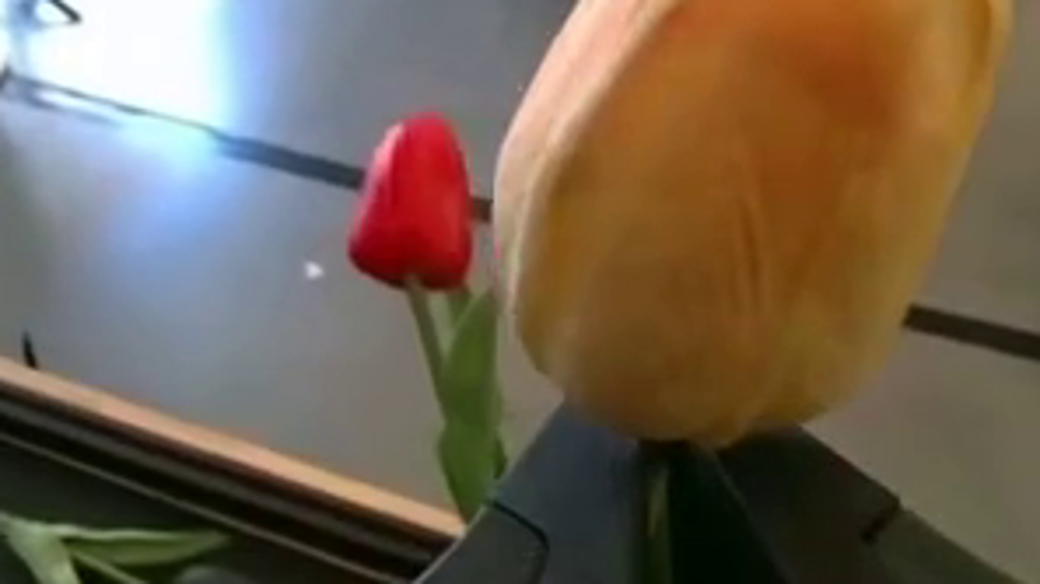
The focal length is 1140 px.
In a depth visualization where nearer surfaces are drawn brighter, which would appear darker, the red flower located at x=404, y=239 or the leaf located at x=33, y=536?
the leaf
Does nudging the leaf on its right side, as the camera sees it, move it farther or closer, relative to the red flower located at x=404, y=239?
farther
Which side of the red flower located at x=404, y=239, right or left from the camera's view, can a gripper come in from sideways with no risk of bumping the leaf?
right
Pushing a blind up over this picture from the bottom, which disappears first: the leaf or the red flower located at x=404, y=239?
the leaf
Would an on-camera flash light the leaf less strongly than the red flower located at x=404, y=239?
yes
